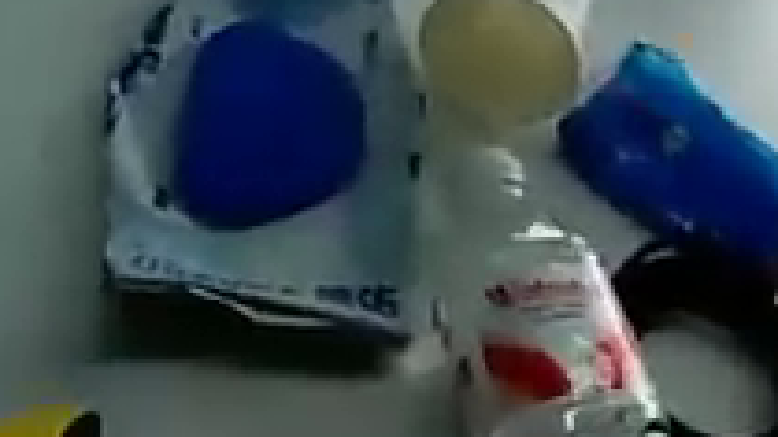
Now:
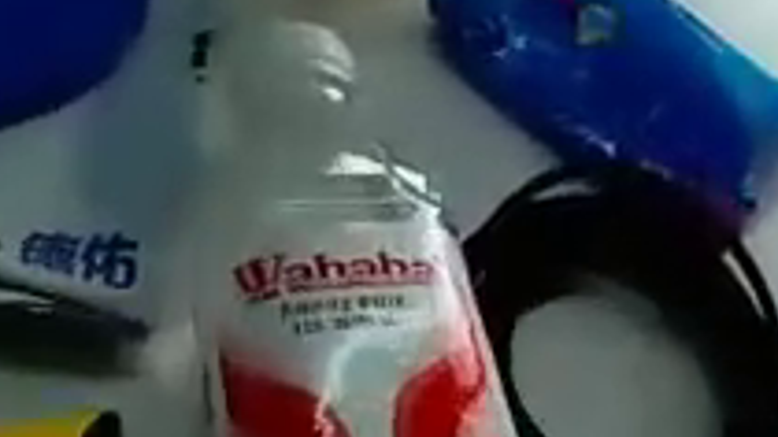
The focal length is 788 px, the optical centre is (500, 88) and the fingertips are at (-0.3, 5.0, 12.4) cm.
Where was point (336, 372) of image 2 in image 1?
[555, 341]
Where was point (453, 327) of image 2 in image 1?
[615, 320]
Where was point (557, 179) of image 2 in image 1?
[656, 247]
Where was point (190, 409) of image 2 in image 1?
[431, 393]
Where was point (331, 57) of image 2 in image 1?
[511, 168]
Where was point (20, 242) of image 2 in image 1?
[313, 290]
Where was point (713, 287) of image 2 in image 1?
[768, 318]
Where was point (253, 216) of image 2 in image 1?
[485, 262]
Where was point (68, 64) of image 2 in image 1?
[320, 176]
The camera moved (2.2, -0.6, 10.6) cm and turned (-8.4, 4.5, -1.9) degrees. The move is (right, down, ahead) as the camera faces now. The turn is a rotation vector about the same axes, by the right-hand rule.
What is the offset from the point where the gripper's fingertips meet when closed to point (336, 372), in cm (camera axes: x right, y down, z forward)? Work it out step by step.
Same point in image 1: (555, 341)
Lens distortion: noticeable, but triangulation still works here
Corrected for the turn = (555, 341) rotated by (8.4, -4.5, 1.9) degrees = (486, 219)
Disparity in y = 219 - 372 = -153 px
Pixels from centre = 219 - 88 = 131 px
Depth = (focal length * move down - pixels from centre * move ahead) / disparity = (788 * (-0.6) - 131 * 10.6) / (-153) = (-472.8 - 1388.6) / (-153) = -1861.4 / (-153) = 12.2 cm
Right of the camera ≈ -2.7 cm
Down from the camera ≈ 4.7 cm
From the fingertips = (right, down, depth) - fingertips = (-2.7, 4.7, 12.2) - (-0.3, 5.0, 12.4) = (-2.4, -0.3, -0.2) cm
Between the fingers? maybe
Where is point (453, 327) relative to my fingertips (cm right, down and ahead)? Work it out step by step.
Same point in image 1: (615, 320)
Lens distortion: small
Corrected for the turn = (615, 320) rotated by (8.4, -4.5, 1.9) degrees = (544, 200)
Disparity in y = 200 - 327 = -127 px
Pixels from centre = 200 - 88 = 112 px
Depth = (focal length * move down - pixels from centre * move ahead) / disparity = (788 * (-0.6) - 112 * 10.6) / (-127) = (-472.8 - 1187.2) / (-127) = -1660 / (-127) = 13.1 cm
Right of the camera = (x - centre x) * depth / focal length = (453 - 500) * 13.1 / 788 = -0.8 cm
Down from the camera = (y - centre y) * depth / focal length = (327 - 88) * 13.1 / 788 = 4.0 cm
From the fingertips = (right, down, depth) - fingertips = (-0.8, 4.0, 13.1) - (-0.3, 5.0, 12.4) = (-0.5, -1.0, 0.7) cm
Between the fingers? maybe
